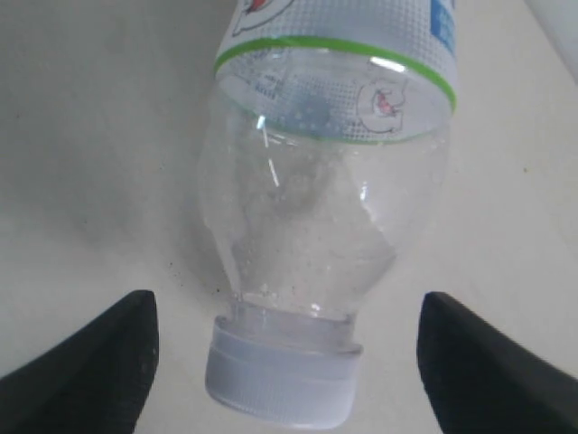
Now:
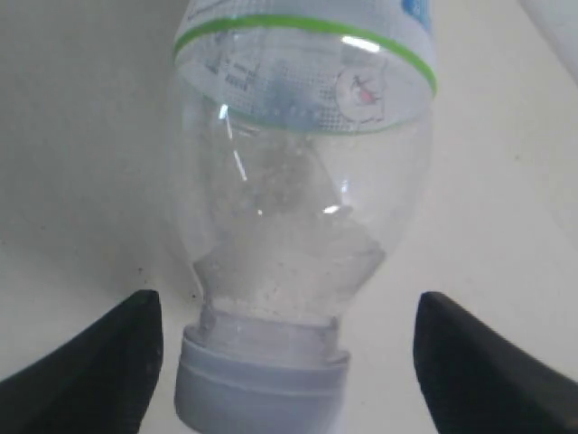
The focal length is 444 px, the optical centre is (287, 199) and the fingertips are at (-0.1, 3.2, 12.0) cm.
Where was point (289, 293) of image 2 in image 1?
[311, 289]
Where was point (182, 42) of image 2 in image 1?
[225, 58]
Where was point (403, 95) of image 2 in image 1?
[422, 109]
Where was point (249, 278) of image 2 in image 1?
[275, 275]
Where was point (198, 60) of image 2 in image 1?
[238, 75]
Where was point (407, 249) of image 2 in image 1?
[419, 253]
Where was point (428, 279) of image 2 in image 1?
[436, 282]
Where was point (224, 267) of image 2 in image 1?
[253, 262]
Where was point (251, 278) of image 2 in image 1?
[277, 274]
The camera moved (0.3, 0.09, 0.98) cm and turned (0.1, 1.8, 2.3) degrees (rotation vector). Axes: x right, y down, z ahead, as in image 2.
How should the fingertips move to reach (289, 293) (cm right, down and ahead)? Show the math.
Match in image 1: (311, 289)
Lens distortion: small
Without the rotation = (311, 289) rotated by (-0.1, -1.8, -2.3) degrees = (301, 289)
Parallax in x = 301 − 289 = 12 px
Pixels from centre = 301 − 287 = 14 px
Depth = (focal length × move right − pixels from centre × move ahead) ÷ parallax = (444 × 0.3 − 14 × 0.98) ÷ 12 = (133.2 − 13.72) ÷ 12 = 119.48 ÷ 12 = 10.0 cm
Right of the camera = (x − centre x) × depth ÷ focal length = (289 − 287) × 10.0 ÷ 444 = 0.0 cm
Down from the camera = (y − centre y) × depth ÷ focal length = (293 − 199) × 10.0 ÷ 444 = 2.1 cm
From the fingertips = (right, down, depth) − fingertips = (0.0, 2.1, 10.0) − (-0.1, 3.2, 12.0) = (0.1, -1.1, -2.0) cm
Between the fingers? maybe
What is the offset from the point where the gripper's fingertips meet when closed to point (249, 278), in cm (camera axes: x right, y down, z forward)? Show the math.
Match in image 1: (275, 275)
Lens distortion: small
Without the rotation = (275, 275) rotated by (-0.1, -1.8, -2.3) degrees = (264, 277)
Parallax in x = 264 − 249 = 15 px
Pixels from centre = 264 − 287 = -23 px
Depth = (focal length × move right − pixels from centre × move ahead) ÷ parallax = (444 × 0.3 − (-23) × 0.98) ÷ 15 = (133.2 − (-22.54)) ÷ 15 = 155.74 ÷ 15 = 10.4 cm
Right of the camera = (x − centre x) × depth ÷ focal length = (249 − 287) × 10.4 ÷ 444 = -0.9 cm
Down from the camera = (y − centre y) × depth ÷ focal length = (278 − 199) × 10.4 ÷ 444 = 1.9 cm
From the fingertips = (right, down, depth) − fingertips = (-0.9, 1.9, 10.4) − (-0.1, 3.2, 12.0) = (-0.8, -1.3, -1.6) cm
Between the fingers? maybe
